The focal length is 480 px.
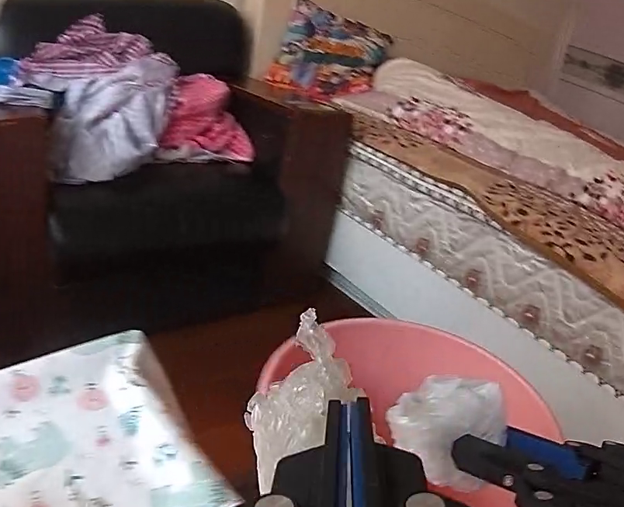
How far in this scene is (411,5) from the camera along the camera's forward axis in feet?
6.016

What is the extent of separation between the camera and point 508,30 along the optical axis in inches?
91.20

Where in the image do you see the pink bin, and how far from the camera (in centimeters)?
(408, 366), 41.5 centimeters

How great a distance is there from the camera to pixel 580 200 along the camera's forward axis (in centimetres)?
99.6

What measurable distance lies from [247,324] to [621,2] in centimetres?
306.4

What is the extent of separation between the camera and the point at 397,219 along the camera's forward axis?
1.143m

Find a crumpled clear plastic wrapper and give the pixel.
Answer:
(296, 404)

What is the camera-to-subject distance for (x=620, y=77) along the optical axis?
2459 millimetres

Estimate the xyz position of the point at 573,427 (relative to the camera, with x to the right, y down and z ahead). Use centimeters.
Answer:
(52.8, 34.7, 81.8)

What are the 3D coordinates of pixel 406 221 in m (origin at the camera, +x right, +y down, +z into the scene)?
(0.223, -0.077, 1.119)

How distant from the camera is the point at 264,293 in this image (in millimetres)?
1251

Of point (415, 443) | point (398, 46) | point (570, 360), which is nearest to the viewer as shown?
point (415, 443)

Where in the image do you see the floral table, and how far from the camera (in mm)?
[59, 451], 266 mm

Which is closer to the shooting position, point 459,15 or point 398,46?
point 398,46

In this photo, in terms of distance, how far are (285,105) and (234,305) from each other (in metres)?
0.512

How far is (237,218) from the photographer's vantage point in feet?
3.539

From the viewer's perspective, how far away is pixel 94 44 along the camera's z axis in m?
1.131

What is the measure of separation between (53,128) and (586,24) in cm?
316.8

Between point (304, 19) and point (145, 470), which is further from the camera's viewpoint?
point (304, 19)

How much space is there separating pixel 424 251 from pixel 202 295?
0.536 metres
